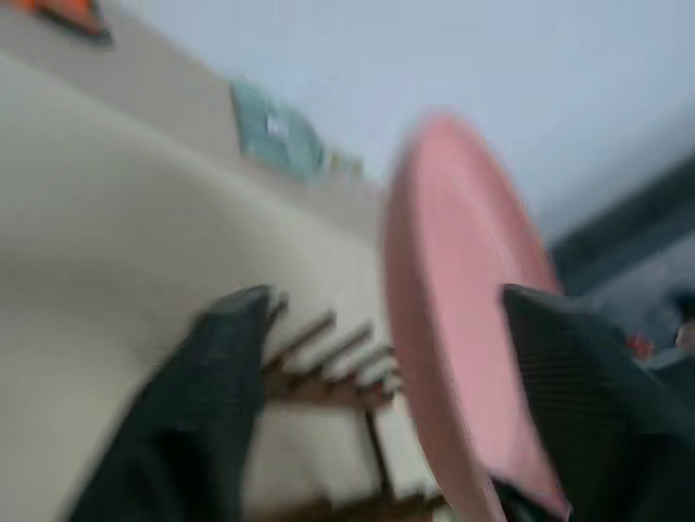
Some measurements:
Prompt: Where in the image do you see the pale green packet, and how far from the camera (in inches)?
Response: x=273, y=127, 22 inches

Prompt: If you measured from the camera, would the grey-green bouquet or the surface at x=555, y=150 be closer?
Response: Not in frame

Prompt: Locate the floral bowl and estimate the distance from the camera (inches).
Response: Not in this picture

